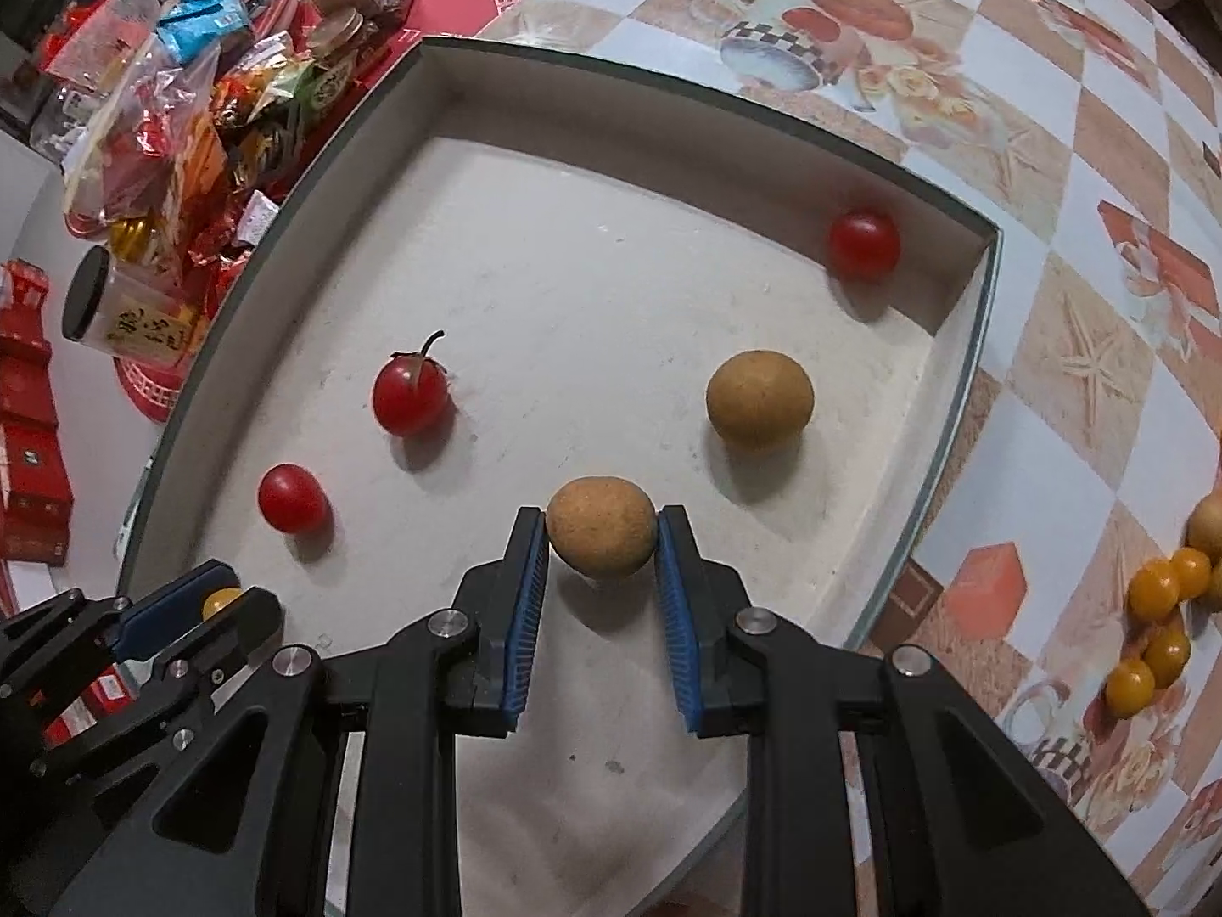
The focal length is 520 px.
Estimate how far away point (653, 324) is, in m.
0.15
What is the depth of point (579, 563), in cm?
11.1
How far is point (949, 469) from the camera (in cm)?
12.6
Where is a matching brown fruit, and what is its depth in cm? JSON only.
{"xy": [760, 400], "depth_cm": 11.6}
